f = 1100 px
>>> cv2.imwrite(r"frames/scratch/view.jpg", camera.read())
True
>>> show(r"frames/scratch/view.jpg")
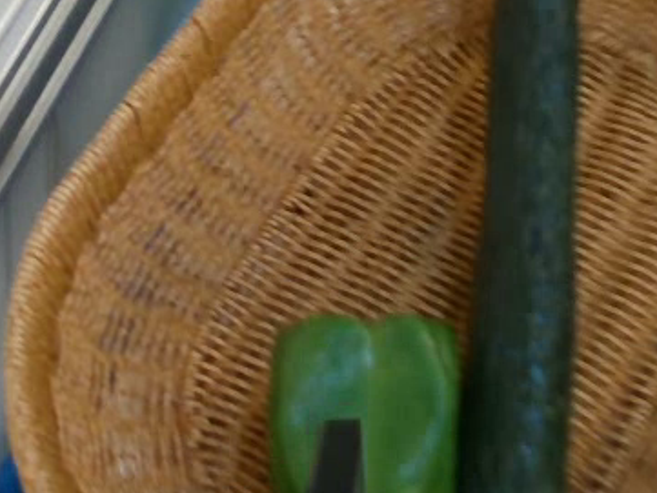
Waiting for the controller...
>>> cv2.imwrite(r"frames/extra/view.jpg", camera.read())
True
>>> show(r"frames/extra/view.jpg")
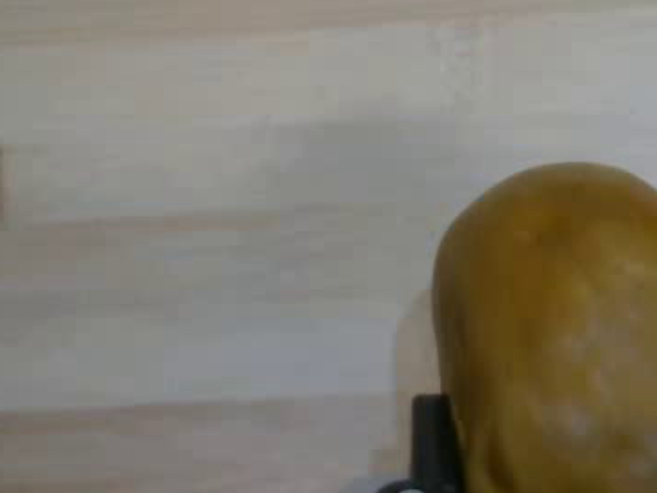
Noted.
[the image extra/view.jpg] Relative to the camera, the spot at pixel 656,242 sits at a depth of sixteen centimetres.
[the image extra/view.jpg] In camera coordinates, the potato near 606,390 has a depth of fifteen centimetres.
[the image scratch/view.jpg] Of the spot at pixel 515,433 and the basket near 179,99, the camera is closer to the spot at pixel 515,433.
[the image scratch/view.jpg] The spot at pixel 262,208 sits forty-six centimetres from the camera.
